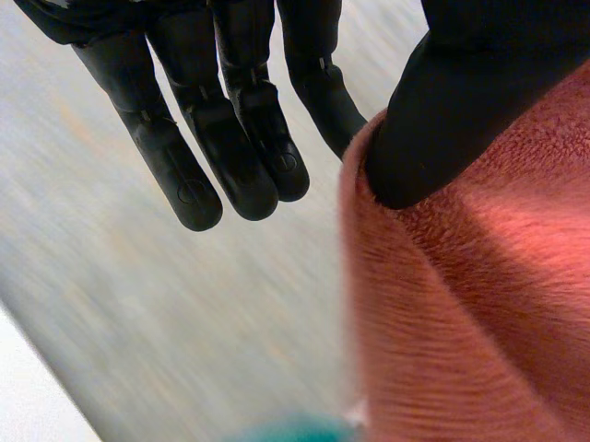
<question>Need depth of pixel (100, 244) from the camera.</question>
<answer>~46.7 centimetres</answer>
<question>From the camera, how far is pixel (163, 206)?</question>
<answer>~48.3 centimetres</answer>
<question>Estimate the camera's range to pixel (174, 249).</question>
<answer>~48.5 centimetres</answer>
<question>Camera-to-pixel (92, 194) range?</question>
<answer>~46.8 centimetres</answer>
